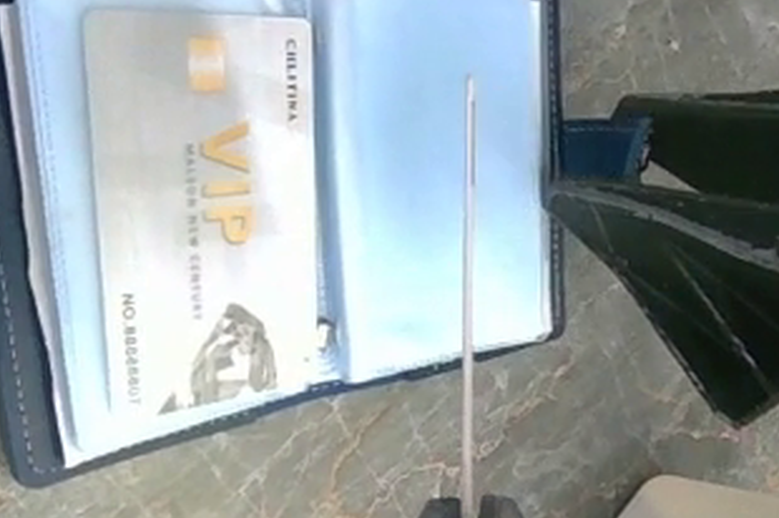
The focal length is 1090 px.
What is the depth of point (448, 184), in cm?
27.8
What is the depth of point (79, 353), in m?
0.224
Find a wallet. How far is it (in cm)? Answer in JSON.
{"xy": [94, 59], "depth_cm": 21.3}
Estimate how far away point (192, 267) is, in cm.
23.8
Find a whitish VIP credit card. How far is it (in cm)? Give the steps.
Pixel: (204, 159)
Endpoints: (195, 14), (221, 403)
Size in the image = √((221 − 195)² + (403 − 14)²) = 390 px
True size ≈ 8.5 cm
Depth = focal length × true size ÷ size in the image = 1090 × 8.5 ÷ 390 = 23.8 cm
